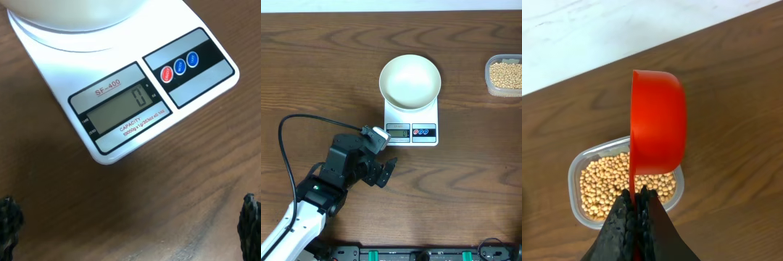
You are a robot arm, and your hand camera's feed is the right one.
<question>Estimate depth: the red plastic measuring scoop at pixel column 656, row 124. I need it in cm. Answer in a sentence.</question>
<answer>Looking through the camera, the red plastic measuring scoop at pixel column 656, row 124 is about 9.2 cm away.</answer>
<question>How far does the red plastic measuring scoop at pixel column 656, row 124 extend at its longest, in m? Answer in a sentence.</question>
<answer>The longest measurement of the red plastic measuring scoop at pixel column 656, row 124 is around 0.047 m.</answer>
